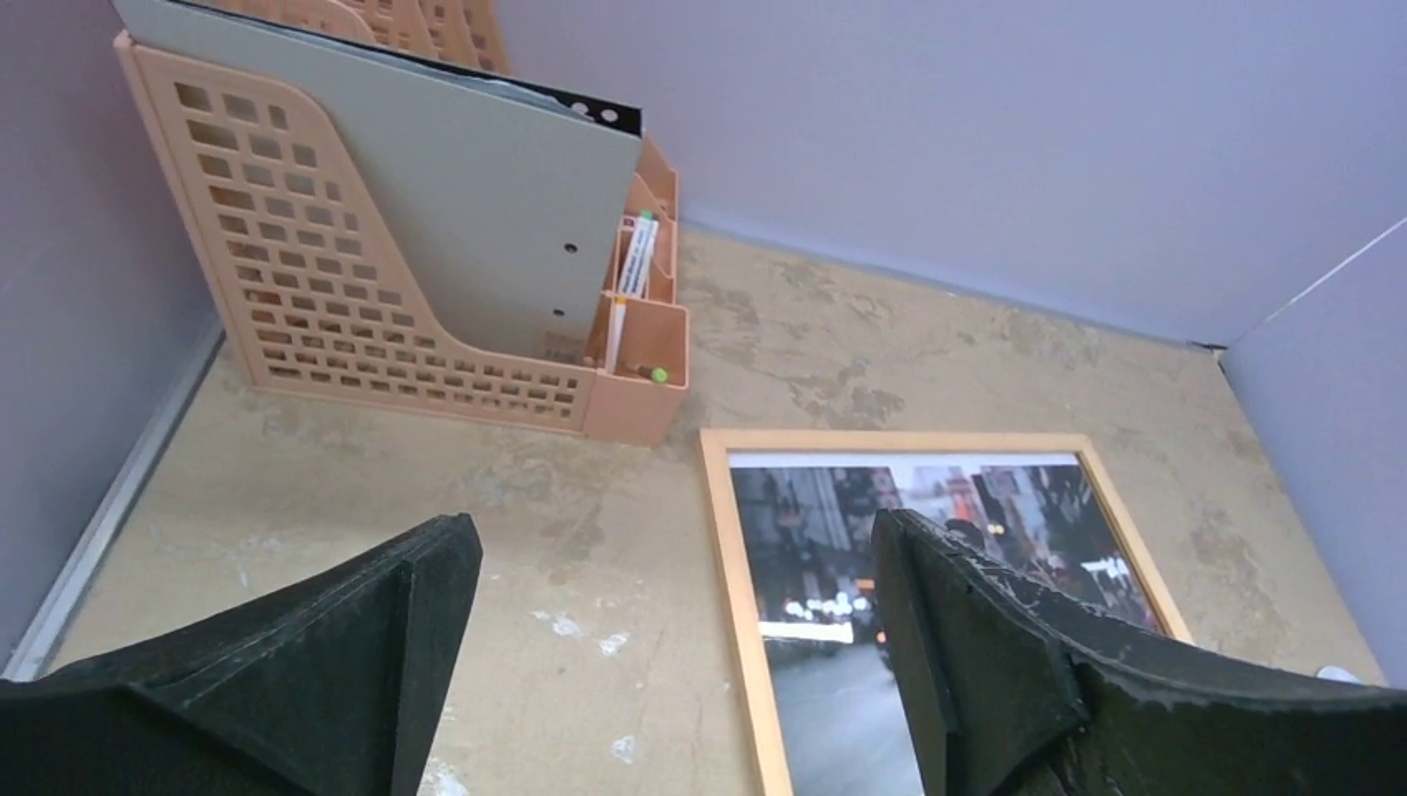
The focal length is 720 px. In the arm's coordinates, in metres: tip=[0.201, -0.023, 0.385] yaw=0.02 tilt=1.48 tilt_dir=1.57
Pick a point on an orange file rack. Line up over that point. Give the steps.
Orange file rack: at (382, 317)
Where the gripper would land: below the picture
Gap right in the picture ≈ -0.146 m
Gap up in the picture ≈ 0.260 m
Picture right, in the arm's axes = (cos(yaw), sin(yaw)) = (cos(0.02), sin(0.02)) = (1.000, 0.020)
Picture up, in the arm's axes = (-sin(yaw), cos(yaw)) = (-0.020, 1.000)
Move = gap right × picture right + gap up × picture up = -0.146 × (1.000, 0.020) + 0.260 × (-0.020, 1.000) = (-0.151, 0.257) m
New position = tip + move = (0.201, -0.023) + (-0.151, 0.257) = (0.050, 0.234) m
Distance to move = √((-0.151)² + 0.257²) = 0.298 m
Lined up already (within 0.02 m)? 0.298 ≥ 0.02, so no
